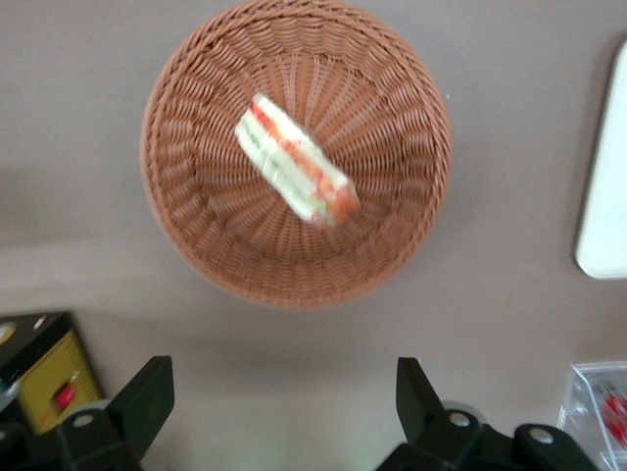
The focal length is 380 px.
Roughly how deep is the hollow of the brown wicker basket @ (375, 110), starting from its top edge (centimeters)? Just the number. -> 4.7
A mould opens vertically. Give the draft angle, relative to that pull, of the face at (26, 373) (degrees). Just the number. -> 2
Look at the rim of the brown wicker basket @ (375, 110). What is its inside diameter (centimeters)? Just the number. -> 27.5
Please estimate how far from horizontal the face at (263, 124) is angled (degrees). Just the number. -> 49
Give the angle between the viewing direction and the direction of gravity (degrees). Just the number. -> 21
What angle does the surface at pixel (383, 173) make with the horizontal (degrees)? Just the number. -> 4
